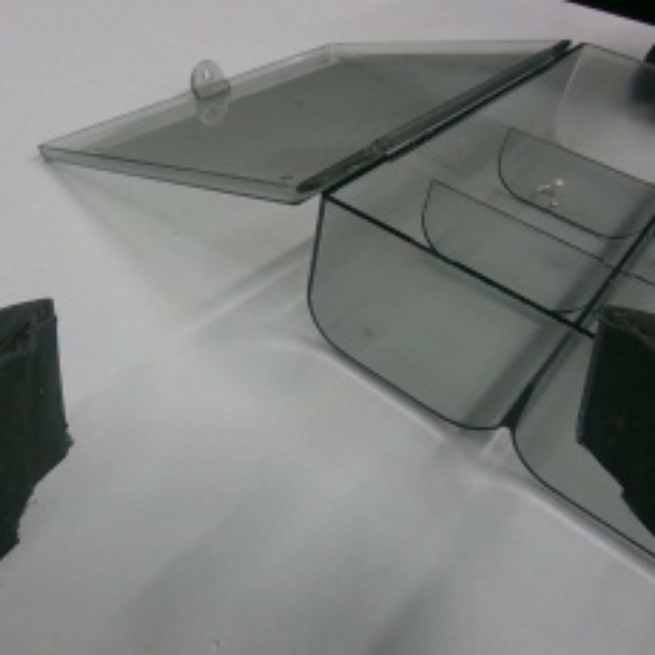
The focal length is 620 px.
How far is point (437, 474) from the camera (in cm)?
14.4
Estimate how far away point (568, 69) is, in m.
0.24
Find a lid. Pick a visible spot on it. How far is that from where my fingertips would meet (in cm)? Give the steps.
Where the fingertips would meet: pixel (317, 354), depth ~ 11.4 cm
Lid: pixel (266, 135), depth ~ 25.8 cm
Ahead = object depth - fingertip depth = 25.8 - 11.4 = 14.4 cm
Right of the fingertips ~ -0.9 cm
Down from the fingertips ~ -8.2 cm
Total distance = sqrt(ahead**2 + right**2 + down**2) = sqrt(14.4**2 + (-0.9)**2 + (-8.2)**2) = 16.6 cm
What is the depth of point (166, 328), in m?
0.17
